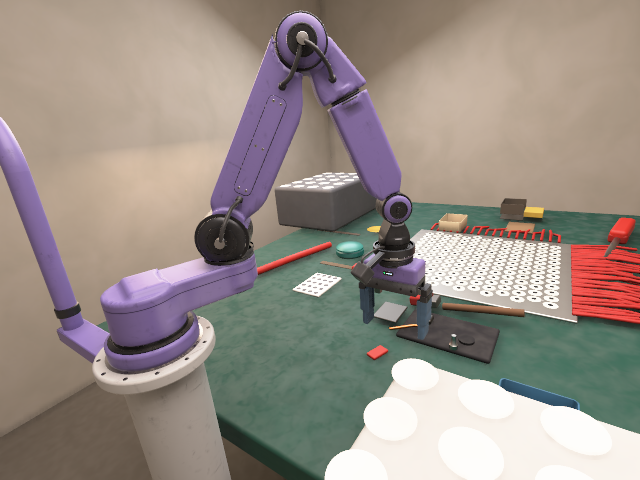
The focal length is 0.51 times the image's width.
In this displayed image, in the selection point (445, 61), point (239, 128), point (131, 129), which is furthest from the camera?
point (445, 61)

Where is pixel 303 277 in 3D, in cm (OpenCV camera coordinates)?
(-6.1, 13.9, 125.3)

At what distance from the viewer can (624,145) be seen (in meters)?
2.284

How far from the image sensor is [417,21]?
274.7cm

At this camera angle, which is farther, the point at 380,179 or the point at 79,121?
the point at 79,121

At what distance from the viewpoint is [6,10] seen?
1.440 meters

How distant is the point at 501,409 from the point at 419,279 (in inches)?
8.28

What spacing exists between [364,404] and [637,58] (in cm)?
280.8

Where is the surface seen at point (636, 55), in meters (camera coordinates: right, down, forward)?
(1.984, -1.157, 2.124)

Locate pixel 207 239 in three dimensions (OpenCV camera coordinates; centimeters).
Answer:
(-16.3, -0.1, 49.2)

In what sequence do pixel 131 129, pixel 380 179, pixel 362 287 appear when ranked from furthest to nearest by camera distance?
pixel 131 129, pixel 362 287, pixel 380 179

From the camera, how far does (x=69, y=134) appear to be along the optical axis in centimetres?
167.6

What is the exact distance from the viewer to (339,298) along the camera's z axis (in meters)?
1.082

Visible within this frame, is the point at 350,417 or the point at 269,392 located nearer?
the point at 350,417

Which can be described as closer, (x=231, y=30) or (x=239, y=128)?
(x=239, y=128)

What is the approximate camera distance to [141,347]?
45.6 cm

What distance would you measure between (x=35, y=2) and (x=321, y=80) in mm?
1856

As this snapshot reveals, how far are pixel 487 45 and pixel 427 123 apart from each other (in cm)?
68.3

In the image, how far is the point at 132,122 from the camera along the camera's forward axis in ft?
6.279

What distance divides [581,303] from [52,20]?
7.784 ft

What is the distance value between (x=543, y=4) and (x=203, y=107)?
94.48 inches

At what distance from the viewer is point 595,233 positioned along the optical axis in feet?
4.690

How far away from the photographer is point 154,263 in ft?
6.963
